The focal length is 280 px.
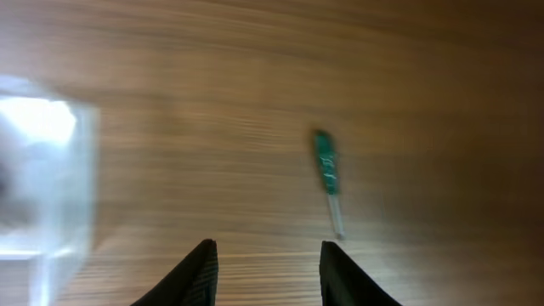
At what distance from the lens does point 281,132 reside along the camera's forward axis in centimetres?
30.5

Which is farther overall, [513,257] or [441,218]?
[513,257]

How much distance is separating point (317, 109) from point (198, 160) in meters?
0.142

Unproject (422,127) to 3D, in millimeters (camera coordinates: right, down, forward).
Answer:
(186, -29, 332)

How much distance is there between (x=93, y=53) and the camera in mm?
266

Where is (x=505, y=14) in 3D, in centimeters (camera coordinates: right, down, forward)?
(28.8, -16.7, 33.4)

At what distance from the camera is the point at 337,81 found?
309 millimetres

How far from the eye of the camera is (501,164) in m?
0.357

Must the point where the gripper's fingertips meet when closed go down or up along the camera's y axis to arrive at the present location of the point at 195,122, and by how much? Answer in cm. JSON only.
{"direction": "up", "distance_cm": 6.5}

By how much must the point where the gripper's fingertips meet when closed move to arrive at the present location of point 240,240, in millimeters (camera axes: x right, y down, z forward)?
(-33, 65, 216)

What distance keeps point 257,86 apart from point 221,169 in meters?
0.098

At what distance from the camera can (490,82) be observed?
341 mm

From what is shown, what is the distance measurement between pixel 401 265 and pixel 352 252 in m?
0.072

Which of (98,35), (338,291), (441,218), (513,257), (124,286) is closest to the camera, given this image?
(338,291)

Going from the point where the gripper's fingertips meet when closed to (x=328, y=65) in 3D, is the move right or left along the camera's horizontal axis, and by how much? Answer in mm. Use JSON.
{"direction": "right", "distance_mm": 66}

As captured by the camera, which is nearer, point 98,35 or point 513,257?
point 98,35

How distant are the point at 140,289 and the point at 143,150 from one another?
0.500ft

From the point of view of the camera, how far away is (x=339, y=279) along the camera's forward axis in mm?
69

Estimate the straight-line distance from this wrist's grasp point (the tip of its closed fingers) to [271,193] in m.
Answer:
0.216

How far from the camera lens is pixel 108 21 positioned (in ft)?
0.870

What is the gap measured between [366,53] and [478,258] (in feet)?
1.022

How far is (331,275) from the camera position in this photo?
3.06 inches

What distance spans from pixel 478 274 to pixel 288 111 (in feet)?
1.129

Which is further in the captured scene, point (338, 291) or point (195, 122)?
point (195, 122)

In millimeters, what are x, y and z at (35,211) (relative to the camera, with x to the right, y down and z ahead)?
(-234, 59, 273)

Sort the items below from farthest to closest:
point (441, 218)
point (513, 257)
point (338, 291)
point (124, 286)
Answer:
point (513, 257) > point (441, 218) > point (124, 286) > point (338, 291)

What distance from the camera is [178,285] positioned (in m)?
0.062
